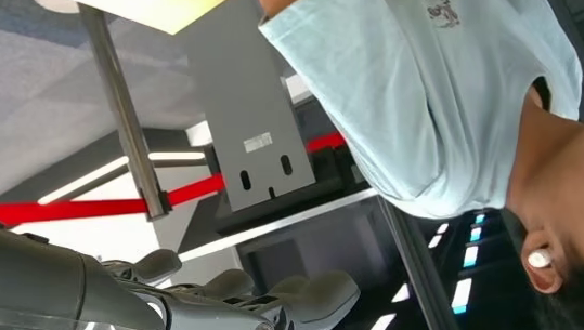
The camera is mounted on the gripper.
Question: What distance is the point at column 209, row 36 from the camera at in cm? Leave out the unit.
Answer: 110.1

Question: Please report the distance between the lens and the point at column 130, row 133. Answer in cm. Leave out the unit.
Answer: 134.8

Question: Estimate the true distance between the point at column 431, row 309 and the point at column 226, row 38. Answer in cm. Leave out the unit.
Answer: 225.9

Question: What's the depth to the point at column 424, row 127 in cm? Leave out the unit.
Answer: 48.0

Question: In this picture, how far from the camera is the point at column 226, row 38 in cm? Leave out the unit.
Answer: 109.0

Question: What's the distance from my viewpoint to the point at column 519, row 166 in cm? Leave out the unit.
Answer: 51.3

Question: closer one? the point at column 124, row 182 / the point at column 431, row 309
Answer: point at column 124, row 182

